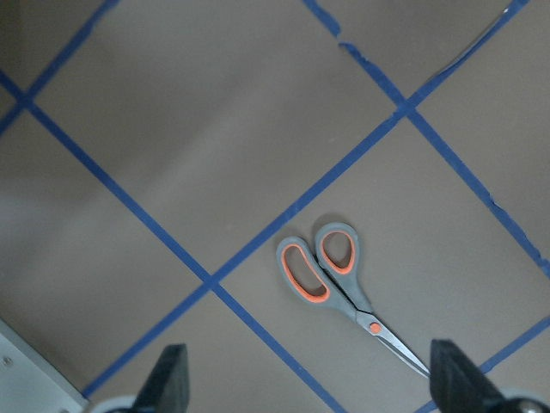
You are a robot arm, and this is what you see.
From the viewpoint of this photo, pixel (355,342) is 350mm away.
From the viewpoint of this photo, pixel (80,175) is 335mm away.
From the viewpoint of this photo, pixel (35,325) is 370mm away.
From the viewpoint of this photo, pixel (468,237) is 323mm away.
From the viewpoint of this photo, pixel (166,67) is 311mm away.
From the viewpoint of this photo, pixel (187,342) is 362mm away.
